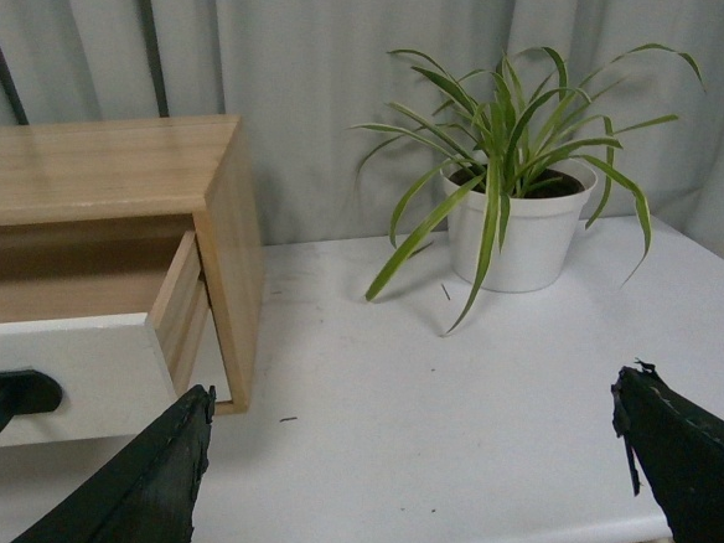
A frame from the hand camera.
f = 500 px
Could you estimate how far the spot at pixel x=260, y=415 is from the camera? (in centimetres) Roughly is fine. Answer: Somewhere near 45 cm.
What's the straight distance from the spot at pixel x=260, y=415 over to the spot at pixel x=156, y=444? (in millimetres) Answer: ~386 mm
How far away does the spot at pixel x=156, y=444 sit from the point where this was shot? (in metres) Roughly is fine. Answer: Approximately 0.08 m.
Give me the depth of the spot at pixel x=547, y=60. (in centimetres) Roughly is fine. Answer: Looks like 61 cm.
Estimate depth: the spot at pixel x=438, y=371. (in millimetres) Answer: Somewhere near 496 mm.
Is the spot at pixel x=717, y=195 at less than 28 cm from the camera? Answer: No
